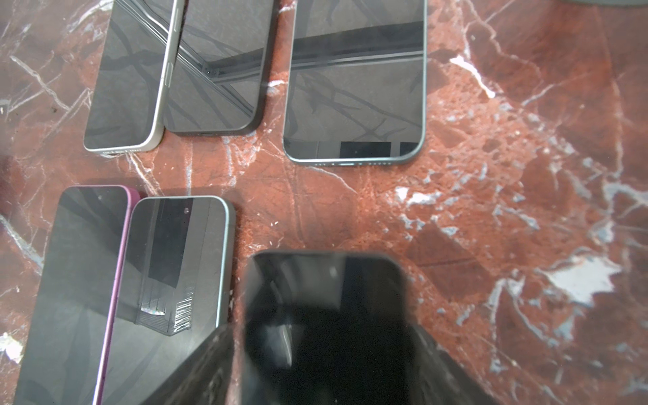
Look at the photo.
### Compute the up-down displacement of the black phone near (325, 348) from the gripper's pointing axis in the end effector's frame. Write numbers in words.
eight millimetres down

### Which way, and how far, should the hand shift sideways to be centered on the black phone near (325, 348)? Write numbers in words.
five millimetres right

